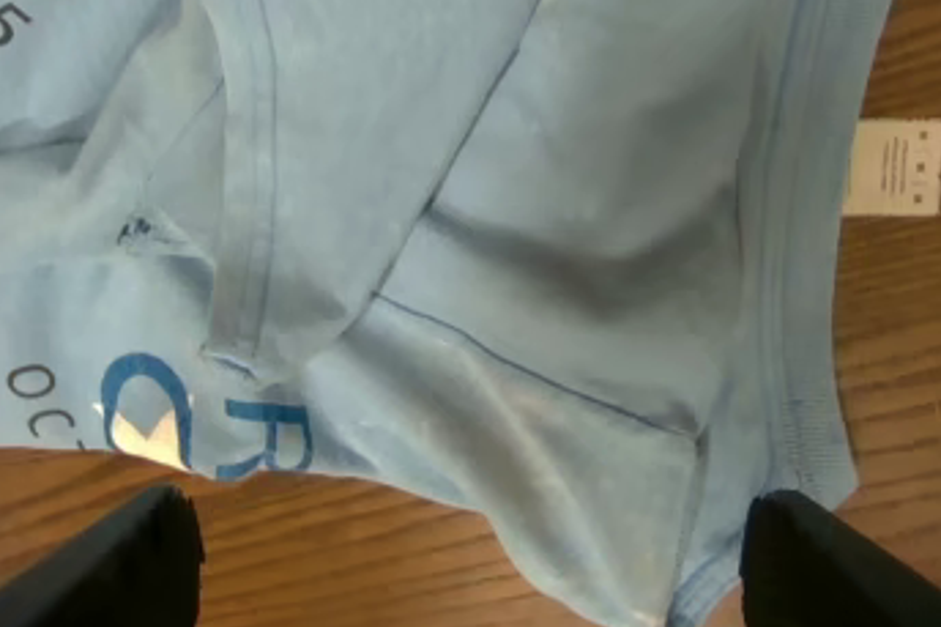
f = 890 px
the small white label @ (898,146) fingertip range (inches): 7.4
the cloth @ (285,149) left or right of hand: left
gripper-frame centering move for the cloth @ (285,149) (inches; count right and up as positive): [-2.1, -0.8]
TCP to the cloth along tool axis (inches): 6.7
